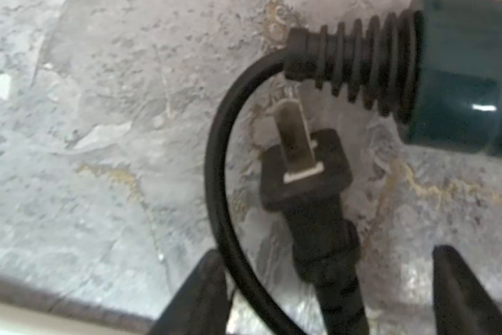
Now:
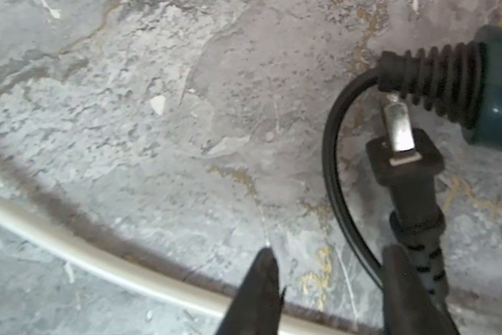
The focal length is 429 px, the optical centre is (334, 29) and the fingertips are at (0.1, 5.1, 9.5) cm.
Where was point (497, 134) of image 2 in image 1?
[438, 130]
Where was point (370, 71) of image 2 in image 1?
[279, 49]
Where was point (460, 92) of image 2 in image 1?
[390, 78]
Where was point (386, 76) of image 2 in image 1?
[296, 60]
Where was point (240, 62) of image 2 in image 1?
[115, 27]
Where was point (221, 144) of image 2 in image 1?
[93, 135]
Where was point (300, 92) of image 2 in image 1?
[197, 64]
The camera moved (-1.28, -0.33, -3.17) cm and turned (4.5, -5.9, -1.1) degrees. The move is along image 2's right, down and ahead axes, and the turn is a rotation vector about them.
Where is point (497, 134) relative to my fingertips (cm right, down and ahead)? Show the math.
In image 1: (438, 130)
Lens distortion: small, but non-square pixels can throw off triangulation
Depth: about 11.5 cm
Right of the camera: about 4.4 cm
Down from the camera: about 2.6 cm
Offset = (right, down, depth) - fingertips = (4.4, 2.6, 11.5) - (0.1, 5.1, 9.5) = (4.3, -2.5, 2.0) cm
Between the fingers? no
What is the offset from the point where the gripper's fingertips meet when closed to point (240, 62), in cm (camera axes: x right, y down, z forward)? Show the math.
In image 1: (115, 27)
Lens distortion: small
Corrected for the turn = (115, 27) rotated by (-4.5, 5.9, 1.1) degrees = (167, 56)
Disparity in x = 167 - 240 = -73 px
Pixels from centre = 167 - 334 = -167 px
Depth = (focal length * move right - pixels from centre * move ahead) / disparity = (429 * (-1.28) - (-167) * (-3.17)) / (-73) = (-549.12 - 529.39) / (-73) = -1078.51 / (-73) = 14.8 cm
Right of the camera = (x - centre x) * depth / focal length = (240 - 334) * 14.8 / 429 = -3.2 cm
Down from the camera = (y - centre y) * depth / focal length = (62 - 29) * 14.8 / 429 = 1.1 cm
Offset = (right, down, depth) - fingertips = (-3.2, 1.1, 14.8) - (0.1, 5.1, 9.5) = (-3.3, -4.0, 5.3) cm
Between the fingers? no
